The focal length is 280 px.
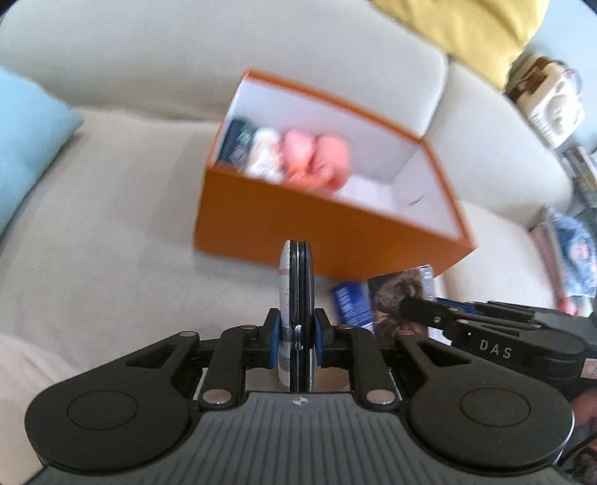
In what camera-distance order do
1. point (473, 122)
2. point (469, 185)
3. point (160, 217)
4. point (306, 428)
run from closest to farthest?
point (306, 428) → point (160, 217) → point (473, 122) → point (469, 185)

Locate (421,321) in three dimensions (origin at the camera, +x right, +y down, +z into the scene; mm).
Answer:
(100, 58, 212)

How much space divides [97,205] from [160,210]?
79 mm

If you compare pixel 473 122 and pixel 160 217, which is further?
pixel 473 122

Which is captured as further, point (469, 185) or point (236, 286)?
point (469, 185)

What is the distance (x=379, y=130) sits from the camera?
38.5 centimetres

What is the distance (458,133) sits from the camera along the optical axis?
0.499 meters

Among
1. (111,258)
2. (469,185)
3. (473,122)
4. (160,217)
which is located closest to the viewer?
(111,258)

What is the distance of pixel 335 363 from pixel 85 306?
0.795ft

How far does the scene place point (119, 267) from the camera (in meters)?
0.233

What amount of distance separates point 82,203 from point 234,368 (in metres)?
0.299

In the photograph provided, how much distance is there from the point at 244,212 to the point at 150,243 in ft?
0.379

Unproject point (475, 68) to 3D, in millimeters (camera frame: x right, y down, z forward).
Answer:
(387, -408, 426)

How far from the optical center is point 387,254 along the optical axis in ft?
0.922

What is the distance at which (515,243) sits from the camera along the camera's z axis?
616 millimetres

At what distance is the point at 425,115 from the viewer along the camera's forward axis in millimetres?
468

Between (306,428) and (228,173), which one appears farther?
(228,173)

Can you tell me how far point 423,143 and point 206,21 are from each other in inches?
15.77

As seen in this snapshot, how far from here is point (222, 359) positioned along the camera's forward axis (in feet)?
0.254

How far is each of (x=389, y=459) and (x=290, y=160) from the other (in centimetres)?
36.6

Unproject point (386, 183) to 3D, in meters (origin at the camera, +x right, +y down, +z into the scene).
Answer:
(0.149, -0.120, 0.463)

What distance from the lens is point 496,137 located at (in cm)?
51.3

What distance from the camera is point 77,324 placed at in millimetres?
190
